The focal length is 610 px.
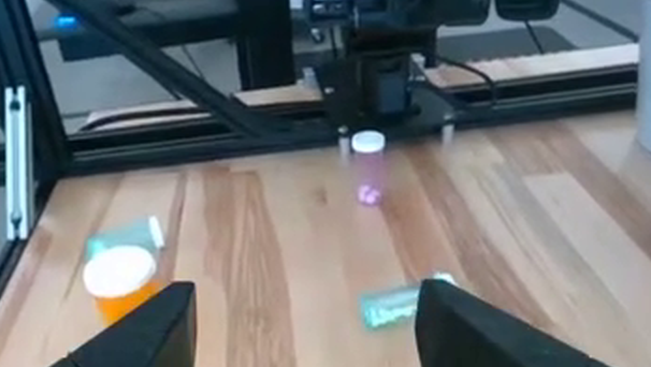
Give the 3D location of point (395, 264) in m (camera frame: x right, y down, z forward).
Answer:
(0.053, 0.063, 0.475)

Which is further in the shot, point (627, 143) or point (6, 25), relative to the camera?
point (627, 143)

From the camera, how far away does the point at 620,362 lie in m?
0.384

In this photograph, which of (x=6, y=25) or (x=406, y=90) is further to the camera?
(x=406, y=90)

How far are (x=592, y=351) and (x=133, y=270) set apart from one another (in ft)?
0.965

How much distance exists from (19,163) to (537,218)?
471 millimetres

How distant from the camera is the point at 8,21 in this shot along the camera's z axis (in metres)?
0.537

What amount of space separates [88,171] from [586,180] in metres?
0.489

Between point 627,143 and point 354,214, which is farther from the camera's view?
point 627,143

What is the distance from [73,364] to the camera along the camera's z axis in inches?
2.67

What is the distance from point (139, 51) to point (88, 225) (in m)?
0.176

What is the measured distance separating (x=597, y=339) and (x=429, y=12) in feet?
0.778

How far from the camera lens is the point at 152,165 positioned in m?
0.639

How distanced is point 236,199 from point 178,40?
48.3cm

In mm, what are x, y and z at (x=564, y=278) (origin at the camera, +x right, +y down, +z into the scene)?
(169, 68, 454)

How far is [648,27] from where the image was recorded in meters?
0.552

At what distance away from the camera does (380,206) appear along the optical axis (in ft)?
1.792

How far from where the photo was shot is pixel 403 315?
0.419m

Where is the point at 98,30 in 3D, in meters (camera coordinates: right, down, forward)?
(-0.218, -0.146, 0.560)

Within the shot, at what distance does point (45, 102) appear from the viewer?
0.588 metres

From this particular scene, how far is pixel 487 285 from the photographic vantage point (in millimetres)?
449

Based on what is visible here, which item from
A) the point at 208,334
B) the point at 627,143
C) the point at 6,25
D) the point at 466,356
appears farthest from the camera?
the point at 627,143

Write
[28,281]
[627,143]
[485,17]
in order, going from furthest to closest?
[627,143] → [28,281] → [485,17]
